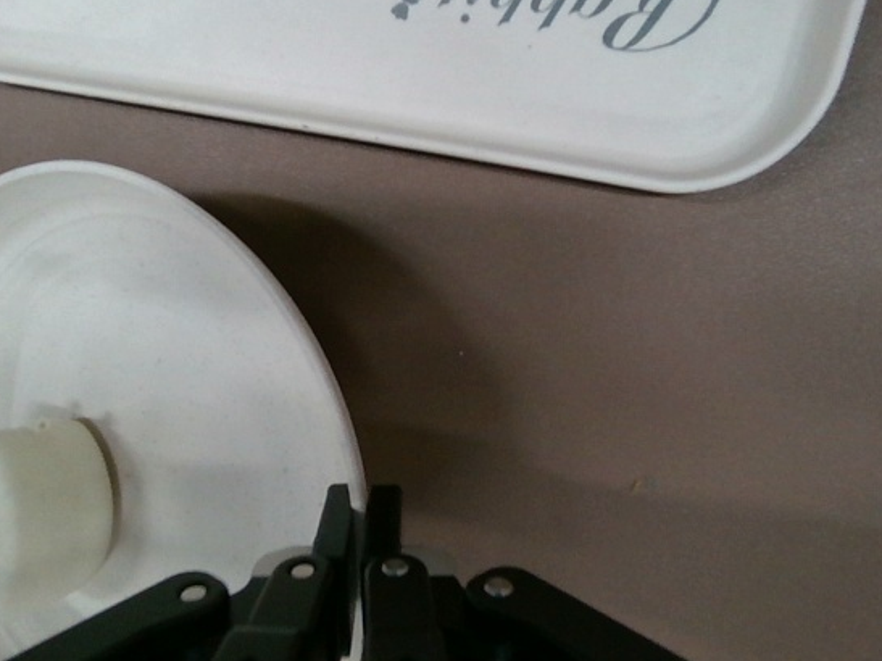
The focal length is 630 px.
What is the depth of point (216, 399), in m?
0.206
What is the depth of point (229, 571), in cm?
20.7
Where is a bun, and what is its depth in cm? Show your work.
Position in the image: (21, 526)
Endpoints: (3, 429), (38, 612)
Size in the image = √((38 − 3)² + (612 − 429)²) = 186 px
Real size ≈ 6.0 cm
Distance from the camera = focal length × real size ÷ size in the image = 630 × 6.0 ÷ 186 = 20.3 cm
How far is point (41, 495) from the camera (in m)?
0.198
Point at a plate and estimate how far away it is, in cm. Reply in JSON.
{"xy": [113, 389], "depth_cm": 22.1}
